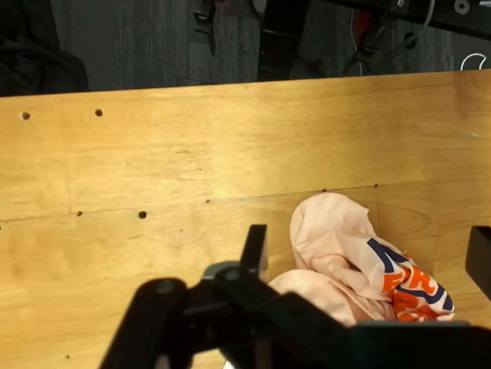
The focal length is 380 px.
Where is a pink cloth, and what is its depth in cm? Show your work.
Pixel: (356, 278)
Endpoints: (290, 232), (453, 314)
Span in the image = √((453 − 290)² + (314 − 232)²) = 182 px
Physical span ≈ 20.1 cm
Depth = focal length × physical span / span in the image = 380 × 20.1 / 182 = 42.0 cm
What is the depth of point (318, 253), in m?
0.431
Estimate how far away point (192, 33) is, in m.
1.378
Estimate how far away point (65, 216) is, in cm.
43.8
